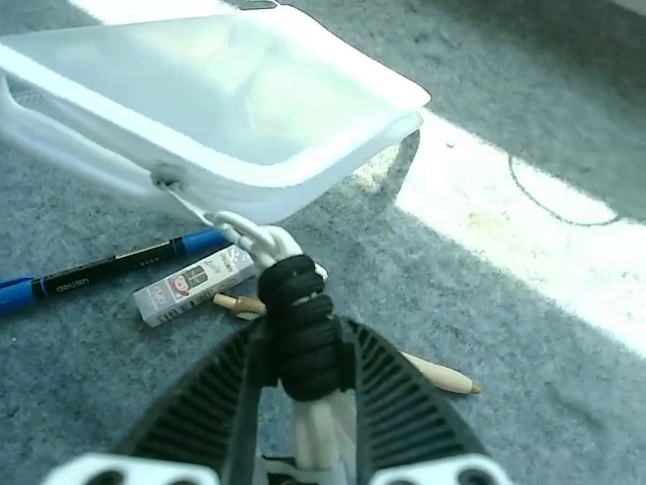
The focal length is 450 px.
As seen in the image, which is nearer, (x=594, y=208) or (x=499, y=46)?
(x=594, y=208)

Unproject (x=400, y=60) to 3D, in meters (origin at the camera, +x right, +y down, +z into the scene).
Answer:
(0.046, -0.128, 0.321)

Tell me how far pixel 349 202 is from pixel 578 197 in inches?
5.81

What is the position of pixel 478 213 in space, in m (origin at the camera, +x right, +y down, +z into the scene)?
(0.089, -0.018, 0.279)

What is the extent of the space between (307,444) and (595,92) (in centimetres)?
32.7

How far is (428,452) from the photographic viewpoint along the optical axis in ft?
0.263

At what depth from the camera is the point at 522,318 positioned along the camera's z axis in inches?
10.08

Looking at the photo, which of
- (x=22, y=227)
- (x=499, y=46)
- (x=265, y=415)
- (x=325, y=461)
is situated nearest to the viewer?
(x=325, y=461)

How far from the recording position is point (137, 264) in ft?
0.783

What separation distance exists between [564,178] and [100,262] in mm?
281

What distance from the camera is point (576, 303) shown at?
0.263 meters

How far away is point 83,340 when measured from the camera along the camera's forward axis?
228 mm

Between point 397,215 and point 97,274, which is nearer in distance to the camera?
point 97,274

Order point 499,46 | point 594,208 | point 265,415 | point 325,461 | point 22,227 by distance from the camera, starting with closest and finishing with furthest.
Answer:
point 325,461 → point 265,415 → point 22,227 → point 594,208 → point 499,46

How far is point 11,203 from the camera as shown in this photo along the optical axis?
253 millimetres

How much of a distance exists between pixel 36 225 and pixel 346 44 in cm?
22.6

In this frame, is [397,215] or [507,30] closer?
[397,215]

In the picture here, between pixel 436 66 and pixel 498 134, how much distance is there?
6.7 centimetres

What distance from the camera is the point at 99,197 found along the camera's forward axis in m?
0.260

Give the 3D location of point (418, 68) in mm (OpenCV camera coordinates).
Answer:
(59, -122, 320)

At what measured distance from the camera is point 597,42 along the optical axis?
1.144ft

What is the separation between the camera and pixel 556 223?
11.10 inches

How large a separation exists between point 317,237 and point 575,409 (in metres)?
0.165
